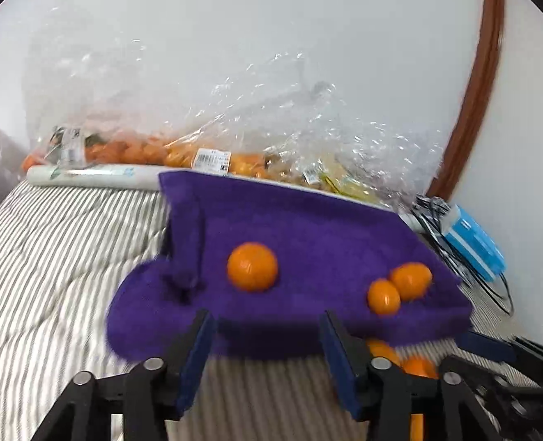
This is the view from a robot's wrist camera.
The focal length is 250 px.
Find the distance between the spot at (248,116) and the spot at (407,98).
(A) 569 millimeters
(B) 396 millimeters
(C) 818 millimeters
(B)
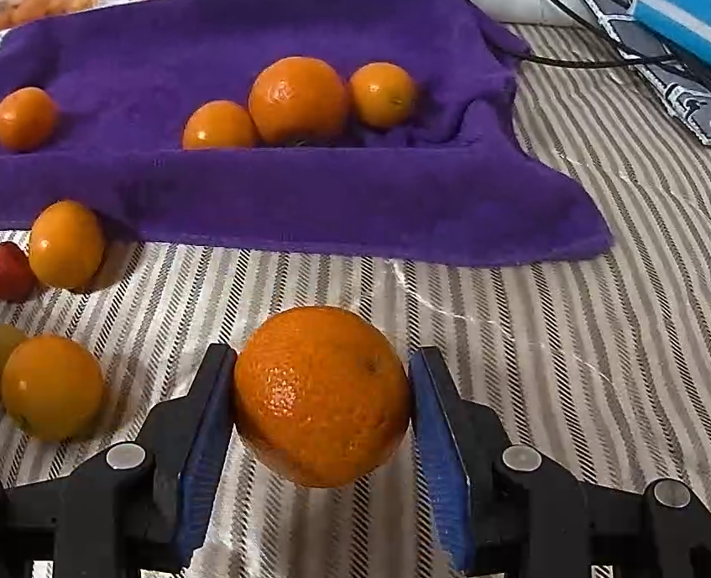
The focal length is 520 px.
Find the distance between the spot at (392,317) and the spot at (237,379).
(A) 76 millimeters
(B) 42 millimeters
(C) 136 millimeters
(A)
